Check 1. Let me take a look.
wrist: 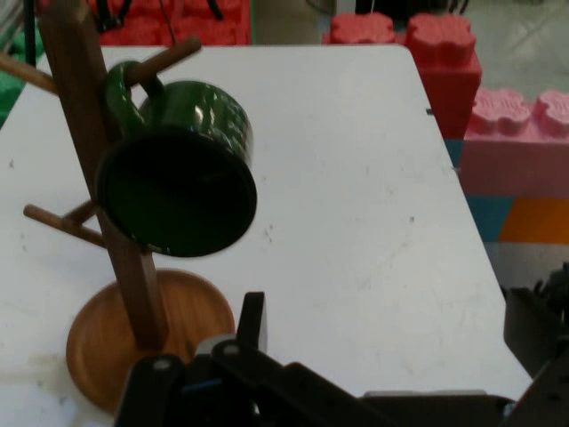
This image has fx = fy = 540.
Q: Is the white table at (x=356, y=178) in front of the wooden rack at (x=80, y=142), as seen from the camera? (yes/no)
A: No.
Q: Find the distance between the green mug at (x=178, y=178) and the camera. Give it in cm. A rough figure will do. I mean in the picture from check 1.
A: 36 centimeters.
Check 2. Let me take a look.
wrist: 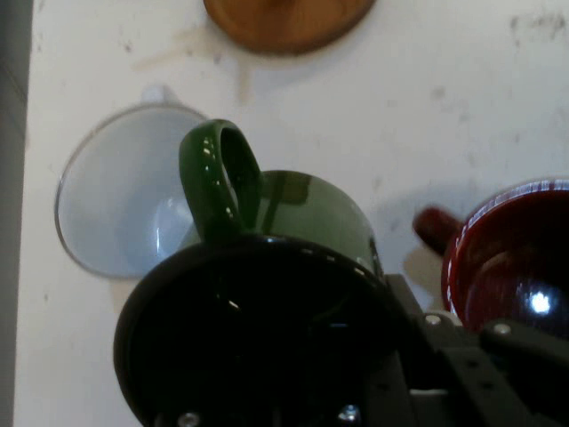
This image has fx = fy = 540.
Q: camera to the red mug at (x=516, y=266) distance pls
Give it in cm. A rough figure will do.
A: 31 centimeters.
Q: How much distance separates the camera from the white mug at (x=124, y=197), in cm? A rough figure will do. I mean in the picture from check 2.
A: 37 centimeters.
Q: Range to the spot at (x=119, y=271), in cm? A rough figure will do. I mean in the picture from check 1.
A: 41 centimeters.
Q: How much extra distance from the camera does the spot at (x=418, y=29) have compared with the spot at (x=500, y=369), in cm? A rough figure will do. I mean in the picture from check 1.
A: 57 centimeters.
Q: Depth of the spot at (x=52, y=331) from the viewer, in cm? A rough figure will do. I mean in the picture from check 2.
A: 40 centimeters.
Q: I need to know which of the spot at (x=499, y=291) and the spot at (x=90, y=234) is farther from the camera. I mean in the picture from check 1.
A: The spot at (x=499, y=291).
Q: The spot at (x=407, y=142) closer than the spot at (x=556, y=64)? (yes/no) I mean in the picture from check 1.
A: Yes.
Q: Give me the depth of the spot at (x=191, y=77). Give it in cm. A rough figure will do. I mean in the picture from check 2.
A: 45 centimeters.
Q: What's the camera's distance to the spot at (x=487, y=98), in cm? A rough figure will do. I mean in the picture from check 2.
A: 36 centimeters.
